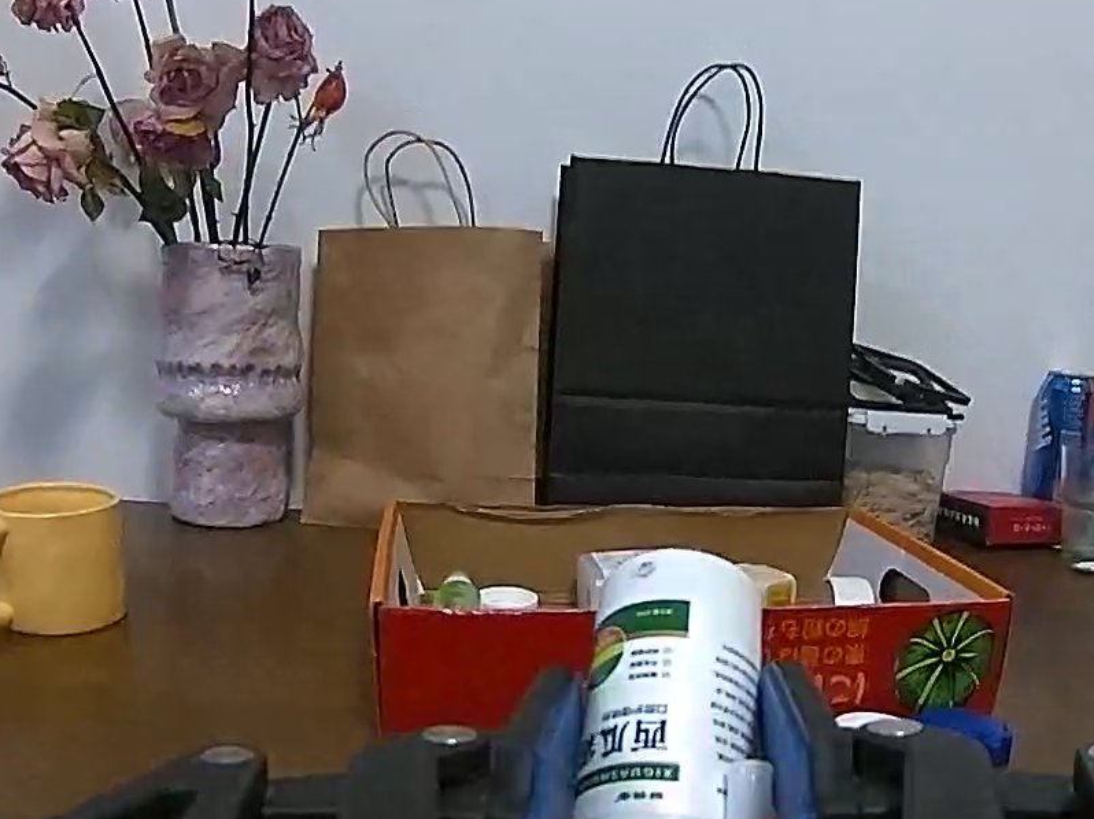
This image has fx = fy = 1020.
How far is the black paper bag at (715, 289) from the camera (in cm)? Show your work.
Physical size ≈ 25.5 cm
Edges: (552, 280), (855, 297)
Size in pixels = √((855 − 552)² + (297 − 280)²) = 303 px
Depth = focal length × physical size ÷ size in pixels = 1020 × 25.5 ÷ 303 = 85.8 cm
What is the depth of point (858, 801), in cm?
10.2
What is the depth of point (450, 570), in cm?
66.6
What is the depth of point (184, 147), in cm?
68.2
